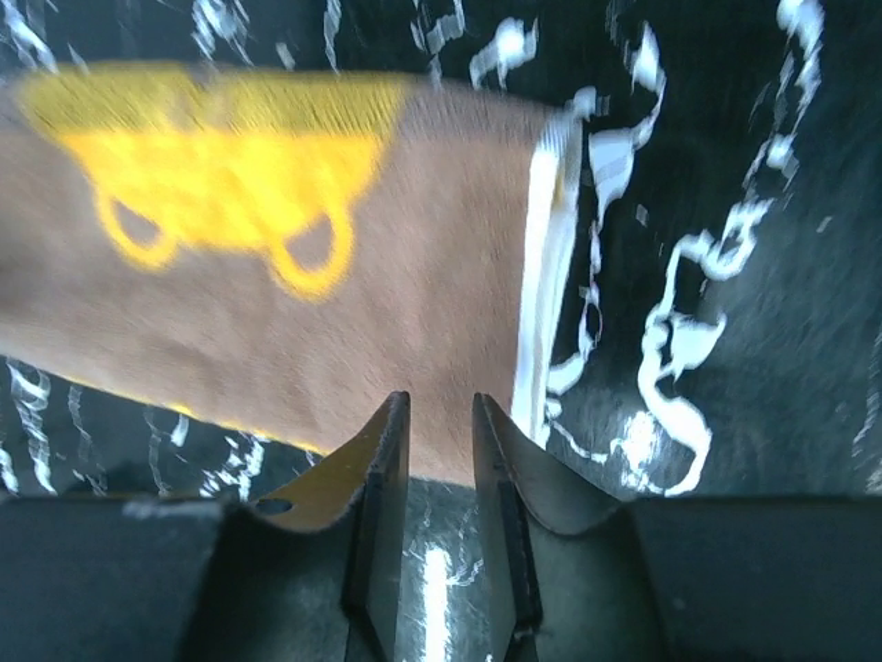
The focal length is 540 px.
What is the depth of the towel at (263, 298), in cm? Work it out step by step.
True span ≈ 12.7 cm
Endpoints: (241, 430), (303, 75)
Span in the image = sqrt((303 - 241)^2 + (430 - 75)^2) = 360 px
Depth = focal length * true span / span in the image = 540 * 12.7 / 360 = 19.1 cm
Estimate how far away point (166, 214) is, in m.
0.205
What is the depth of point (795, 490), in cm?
17.2
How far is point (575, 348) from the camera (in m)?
0.185
